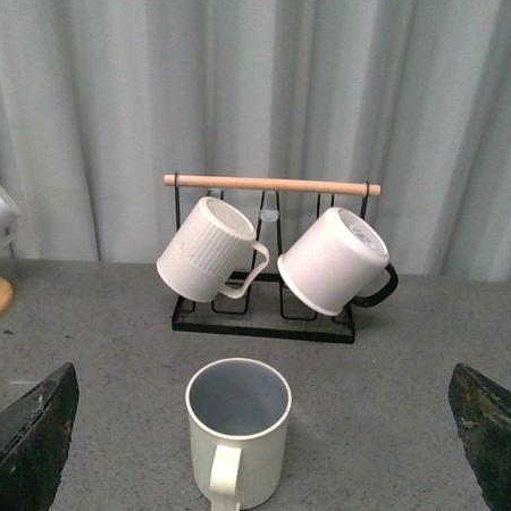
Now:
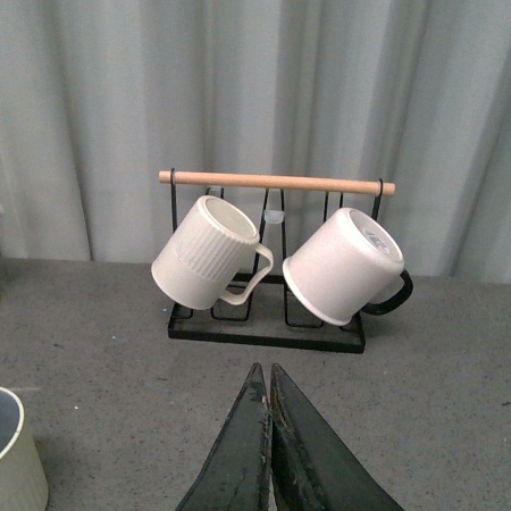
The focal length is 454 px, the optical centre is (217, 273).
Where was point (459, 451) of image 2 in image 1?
[440, 429]
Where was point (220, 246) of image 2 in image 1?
[220, 243]
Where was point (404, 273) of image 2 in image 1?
[389, 266]
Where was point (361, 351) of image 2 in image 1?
[352, 341]
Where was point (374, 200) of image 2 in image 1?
[362, 200]
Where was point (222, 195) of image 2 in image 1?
[221, 197]
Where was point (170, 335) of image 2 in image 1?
[174, 327]
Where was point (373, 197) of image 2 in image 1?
[361, 197]
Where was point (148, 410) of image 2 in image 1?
[153, 393]
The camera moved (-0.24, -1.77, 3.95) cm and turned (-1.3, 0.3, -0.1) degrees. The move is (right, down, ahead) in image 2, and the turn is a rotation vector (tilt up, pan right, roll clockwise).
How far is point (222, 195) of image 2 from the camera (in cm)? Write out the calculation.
Match in image 1: (221, 197)
Lens distortion: small
Without the rotation = (221, 197) rotated by (1.3, -0.3, 0.1) degrees = (219, 186)
Shift in y = 186 - 195 = -9 px, too small to triangulate
Depth ~ 51.5 cm
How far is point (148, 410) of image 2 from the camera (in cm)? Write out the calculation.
Match in image 1: (153, 393)
Lens distortion: small
Without the rotation = (153, 393) rotated by (1.3, -0.3, 0.1) degrees = (151, 382)
Shift in y = 382 - 410 = -28 px
Pixels from centre = 382 - 273 = 109 px
Depth = (focal length * move down - pixels from centre * move ahead) / shift = (454 * (-1.77) - 109 * 3.95) / (-28) = (-803.58 - 430.55) / (-28) = -1234.13 / (-28) = 44.1 cm
